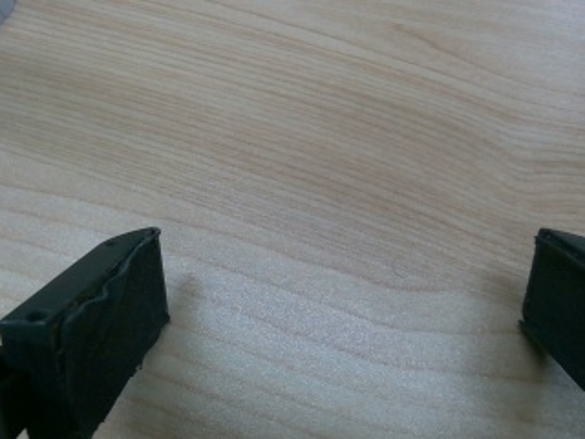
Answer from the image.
depth of point <379, 22>
A) 0.08 m
B) 0.15 m
=> B) 0.15 m
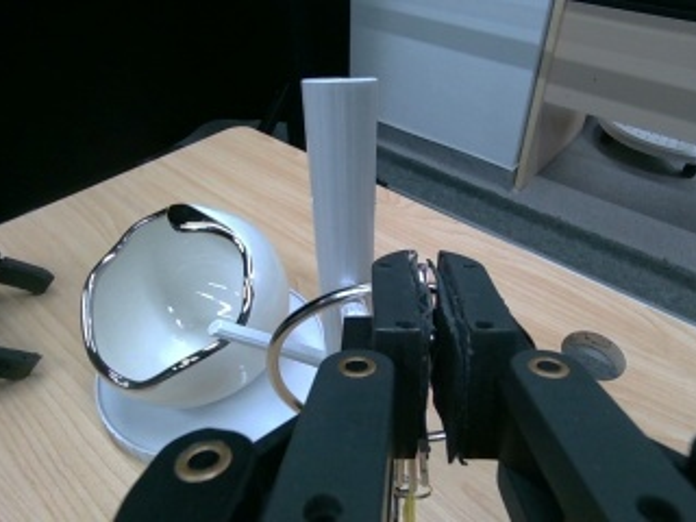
depth of point <673, 257>
A) 2.84 m
B) 1.34 m
=> B) 1.34 m
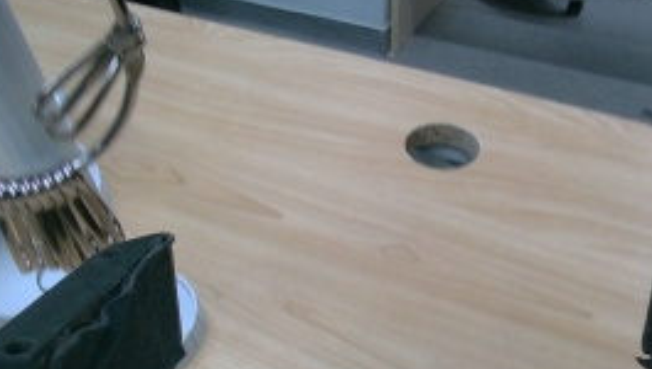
depth of point <650, 153>
A) 0.11 m
B) 0.06 m
C) 0.19 m
D) 0.34 m
=> D) 0.34 m
